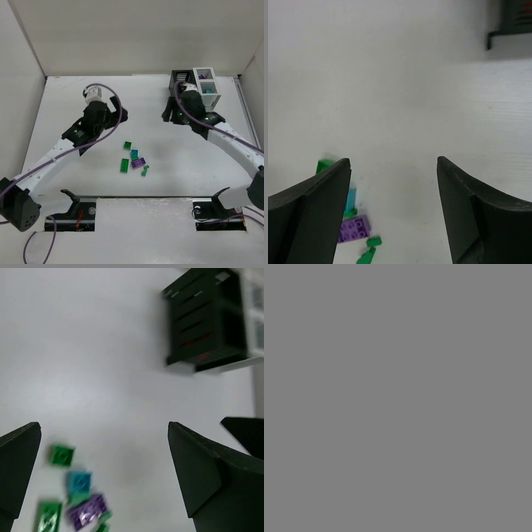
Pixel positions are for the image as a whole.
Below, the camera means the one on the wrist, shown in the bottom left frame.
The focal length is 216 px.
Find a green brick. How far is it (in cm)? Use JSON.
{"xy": [62, 454], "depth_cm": 32.7}
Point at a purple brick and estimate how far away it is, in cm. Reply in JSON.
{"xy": [89, 512], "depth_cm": 33.8}
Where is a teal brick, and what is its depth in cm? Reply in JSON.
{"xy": [80, 482], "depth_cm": 33.7}
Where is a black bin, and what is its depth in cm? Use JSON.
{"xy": [203, 323], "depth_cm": 41.1}
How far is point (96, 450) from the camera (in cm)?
37.6
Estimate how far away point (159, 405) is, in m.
0.463
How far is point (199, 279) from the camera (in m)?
0.424
